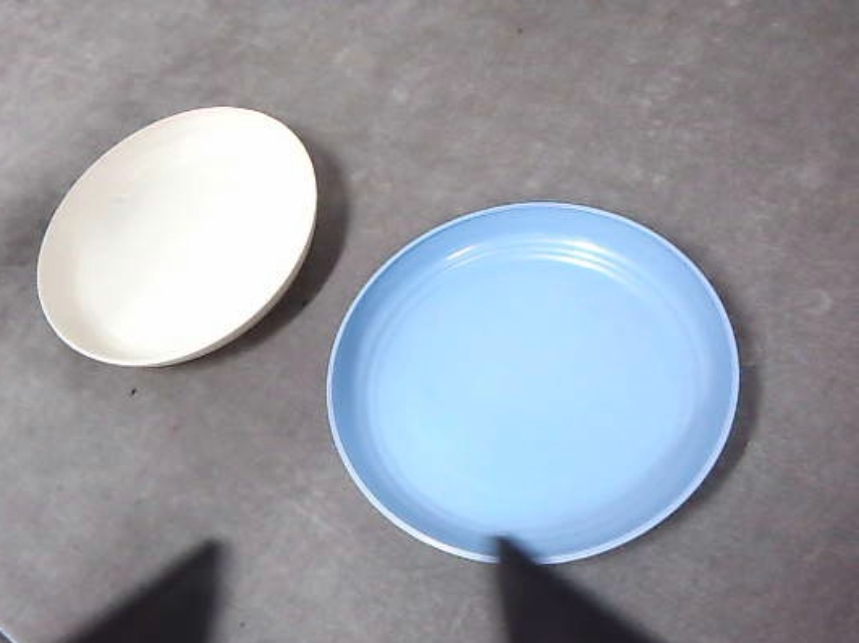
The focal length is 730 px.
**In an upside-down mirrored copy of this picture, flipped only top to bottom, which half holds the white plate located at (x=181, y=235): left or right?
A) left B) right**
A

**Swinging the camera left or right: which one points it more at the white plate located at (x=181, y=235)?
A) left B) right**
A

